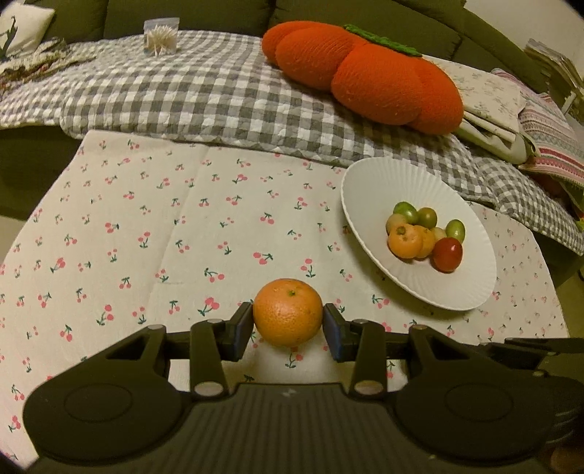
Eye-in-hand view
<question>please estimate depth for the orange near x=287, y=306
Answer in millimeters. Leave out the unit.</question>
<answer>140</answer>
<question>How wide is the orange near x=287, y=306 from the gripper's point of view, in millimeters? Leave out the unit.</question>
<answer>38</answer>
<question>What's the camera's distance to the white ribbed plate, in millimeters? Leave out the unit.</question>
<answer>309</answer>
